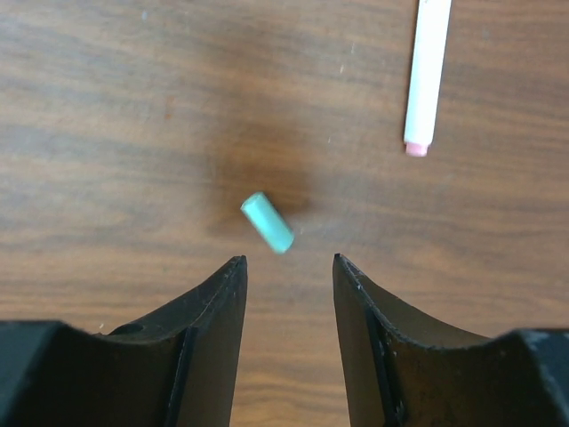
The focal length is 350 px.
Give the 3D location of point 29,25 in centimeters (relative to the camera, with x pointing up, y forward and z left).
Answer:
(7.6, 13.6, 10.3)

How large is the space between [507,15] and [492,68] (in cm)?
2.2

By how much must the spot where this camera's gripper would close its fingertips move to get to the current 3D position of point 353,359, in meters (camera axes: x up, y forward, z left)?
(-0.022, -0.051, -0.019)

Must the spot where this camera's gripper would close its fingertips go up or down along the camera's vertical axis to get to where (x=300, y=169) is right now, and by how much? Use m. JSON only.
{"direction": "up", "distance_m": 0.042}

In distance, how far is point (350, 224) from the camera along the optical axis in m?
0.19

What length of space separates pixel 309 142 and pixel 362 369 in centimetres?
11.1

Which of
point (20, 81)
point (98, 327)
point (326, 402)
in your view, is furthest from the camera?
point (326, 402)

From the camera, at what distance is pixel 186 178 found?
0.551 ft

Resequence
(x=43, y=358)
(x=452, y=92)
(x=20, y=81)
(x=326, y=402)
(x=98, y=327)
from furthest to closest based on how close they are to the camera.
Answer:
1. (x=326, y=402)
2. (x=98, y=327)
3. (x=452, y=92)
4. (x=20, y=81)
5. (x=43, y=358)

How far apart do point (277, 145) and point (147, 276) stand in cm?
9.8

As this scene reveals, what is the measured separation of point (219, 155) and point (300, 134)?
0.131 feet

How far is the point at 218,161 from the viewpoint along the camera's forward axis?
0.546 feet

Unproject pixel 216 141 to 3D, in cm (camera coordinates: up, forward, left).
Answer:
(3.6, 16.3, 3.5)

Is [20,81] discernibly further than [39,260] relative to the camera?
No

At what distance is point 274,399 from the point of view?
235 millimetres

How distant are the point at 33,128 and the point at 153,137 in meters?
0.05

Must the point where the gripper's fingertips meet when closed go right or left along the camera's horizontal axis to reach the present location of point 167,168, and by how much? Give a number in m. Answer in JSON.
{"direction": "left", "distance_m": 0.057}

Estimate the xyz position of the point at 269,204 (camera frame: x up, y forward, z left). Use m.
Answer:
(0.007, 0.175, 0.011)

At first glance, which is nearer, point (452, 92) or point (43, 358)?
point (43, 358)

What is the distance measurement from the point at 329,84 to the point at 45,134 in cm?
12.8

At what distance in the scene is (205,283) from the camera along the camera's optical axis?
0.11 m

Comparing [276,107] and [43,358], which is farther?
[276,107]

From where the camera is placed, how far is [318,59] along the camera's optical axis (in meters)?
0.15

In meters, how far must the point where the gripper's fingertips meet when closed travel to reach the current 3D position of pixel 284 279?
0.05

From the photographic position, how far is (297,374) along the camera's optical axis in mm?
228

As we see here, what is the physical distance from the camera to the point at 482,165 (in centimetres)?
18.4

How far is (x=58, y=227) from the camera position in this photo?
0.17 m
